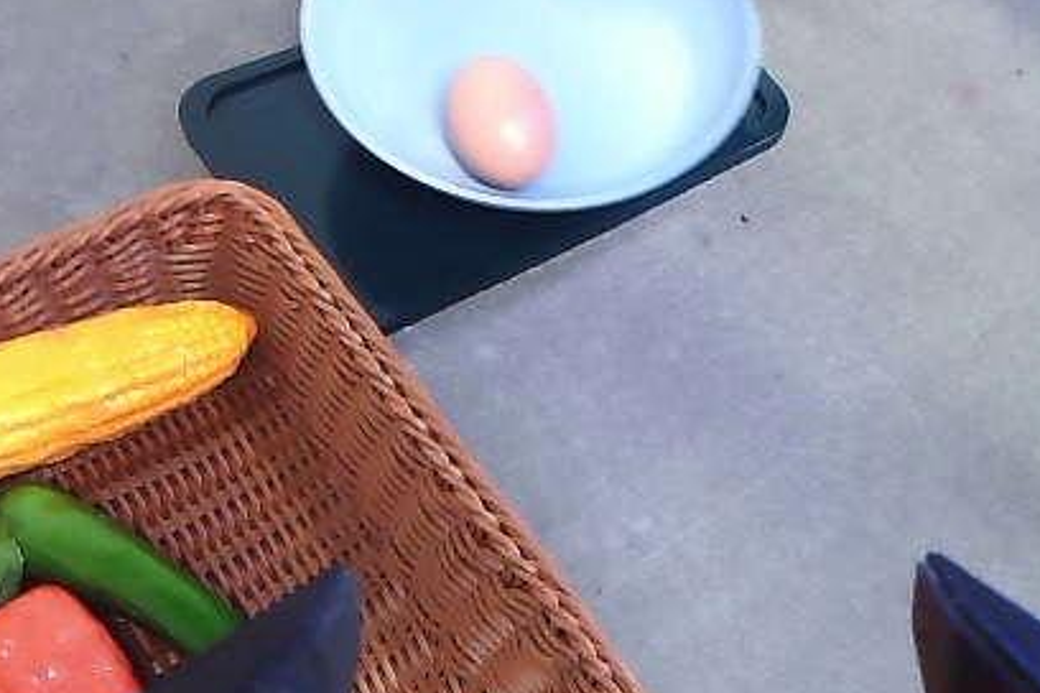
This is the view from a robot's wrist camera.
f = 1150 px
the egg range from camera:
53.7 cm
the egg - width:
5.0 cm
